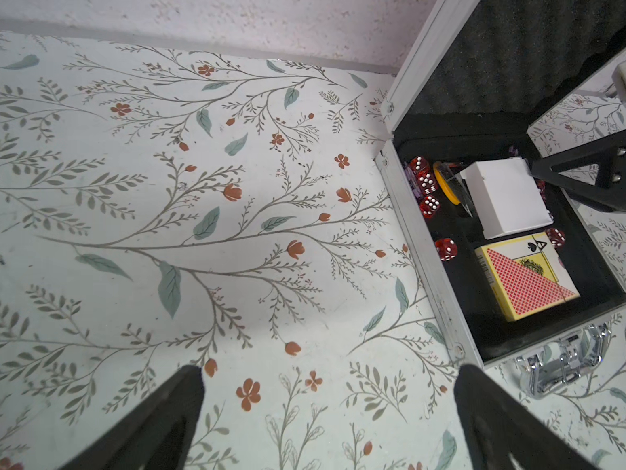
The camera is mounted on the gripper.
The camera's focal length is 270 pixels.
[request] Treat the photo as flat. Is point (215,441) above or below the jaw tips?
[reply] below
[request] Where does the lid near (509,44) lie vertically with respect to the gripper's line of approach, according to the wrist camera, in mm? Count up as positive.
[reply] +112
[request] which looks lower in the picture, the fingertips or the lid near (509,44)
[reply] the fingertips
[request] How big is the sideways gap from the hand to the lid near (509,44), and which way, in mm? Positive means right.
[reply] +147
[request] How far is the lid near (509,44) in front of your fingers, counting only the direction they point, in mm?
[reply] 206
